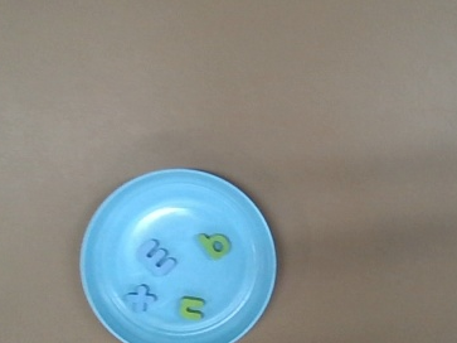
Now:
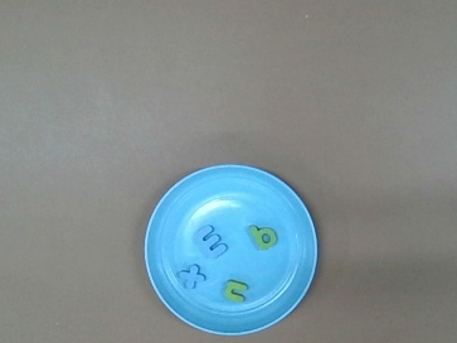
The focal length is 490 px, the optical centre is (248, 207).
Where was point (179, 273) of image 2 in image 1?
[125, 296]
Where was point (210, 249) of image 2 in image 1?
[157, 265]
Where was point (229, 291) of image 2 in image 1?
[185, 310]
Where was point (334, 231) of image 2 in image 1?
[292, 228]
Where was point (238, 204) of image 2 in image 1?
[182, 212]
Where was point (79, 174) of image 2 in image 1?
out of view
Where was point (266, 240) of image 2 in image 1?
[218, 248]
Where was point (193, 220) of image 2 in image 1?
[133, 235]
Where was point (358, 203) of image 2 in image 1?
[315, 195]
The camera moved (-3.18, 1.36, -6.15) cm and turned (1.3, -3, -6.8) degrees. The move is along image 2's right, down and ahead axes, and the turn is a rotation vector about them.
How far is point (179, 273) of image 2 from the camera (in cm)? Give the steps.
In image 1: (125, 296)
Lens distortion: small
Corrected for the turn = (125, 296) rotated by (-1.3, 3, 6.8) degrees = (141, 293)
Shift in x = 141 - 179 = -38 px
Pixels from centre = 141 - 248 = -107 px
Depth = (focal length · move right - pixels from centre · move ahead) / shift = (490 · (-3.18) - (-107) · (-6.15)) / (-38) = (-1558.2 - 658.05) / (-38) = -2216.25 / (-38) = 58.3 cm
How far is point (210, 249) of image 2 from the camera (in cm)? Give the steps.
In image 1: (157, 265)
Lens distortion: small
Corrected for the turn = (157, 265) rotated by (-1.3, 3, 6.8) degrees = (176, 266)
Shift in x = 176 - 210 = -34 px
Pixels from centre = 176 - 248 = -72 px
Depth = (focal length · move right - pixels from centre · move ahead) / shift = (490 · (-3.18) - (-72) · (-6.15)) / (-34) = (-1558.2 - 442.8) / (-34) = -2001 / (-34) = 58.9 cm
